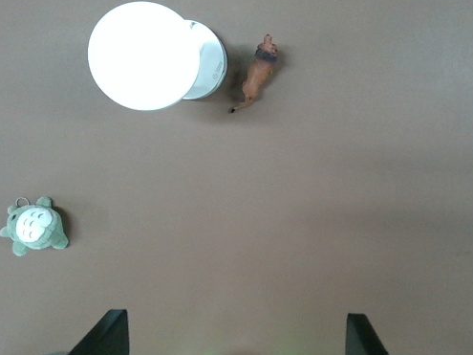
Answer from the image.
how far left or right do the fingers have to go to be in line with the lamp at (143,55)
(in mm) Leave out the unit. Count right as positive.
-115
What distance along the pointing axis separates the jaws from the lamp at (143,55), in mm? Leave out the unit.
245
